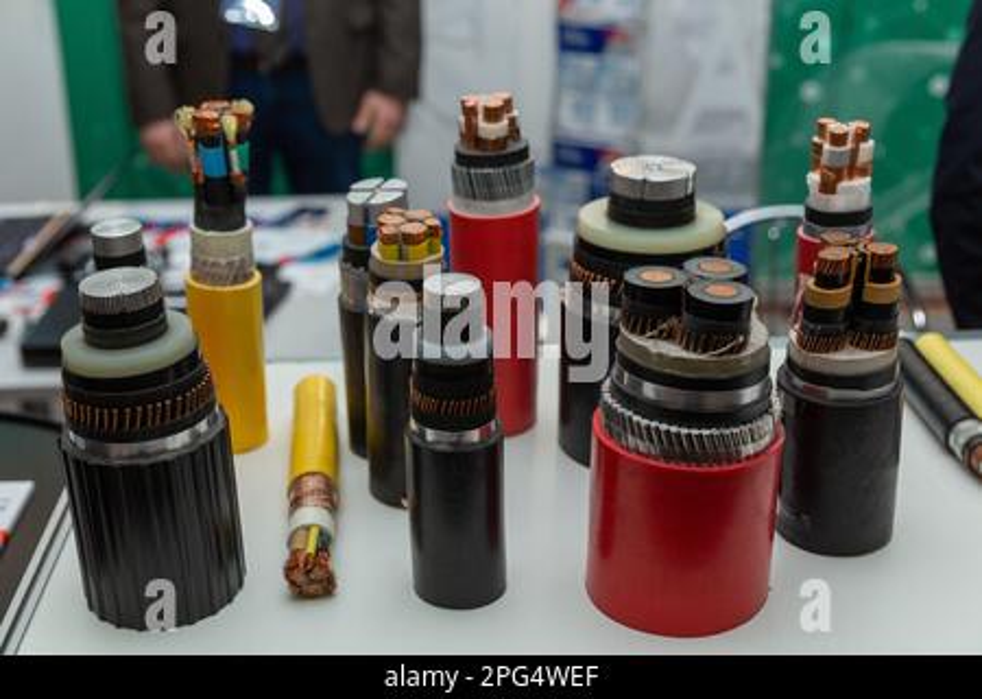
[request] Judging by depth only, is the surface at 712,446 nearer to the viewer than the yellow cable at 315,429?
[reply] Yes
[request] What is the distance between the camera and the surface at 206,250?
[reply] ~110.9 centimetres
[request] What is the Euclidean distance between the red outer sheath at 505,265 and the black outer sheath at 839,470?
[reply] ~24.3 centimetres
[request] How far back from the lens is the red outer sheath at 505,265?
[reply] ~113.9 centimetres
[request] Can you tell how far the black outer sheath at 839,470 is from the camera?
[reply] ~101.4 centimetres
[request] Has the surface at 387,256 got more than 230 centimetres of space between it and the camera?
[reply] No
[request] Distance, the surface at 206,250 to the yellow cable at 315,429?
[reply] ~12.2 centimetres
